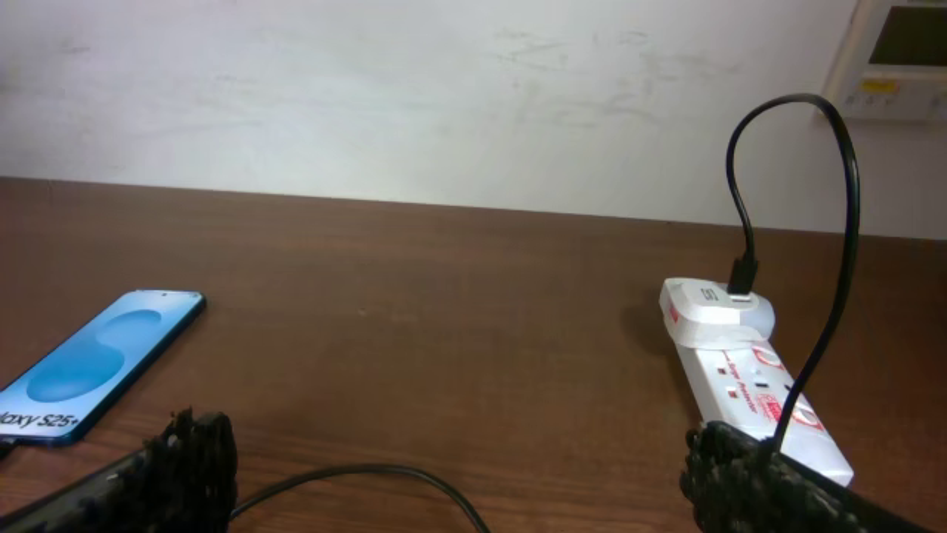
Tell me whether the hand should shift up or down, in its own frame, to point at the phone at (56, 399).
down

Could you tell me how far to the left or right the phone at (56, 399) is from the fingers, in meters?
0.269 m left

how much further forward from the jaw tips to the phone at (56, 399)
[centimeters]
17.1 cm

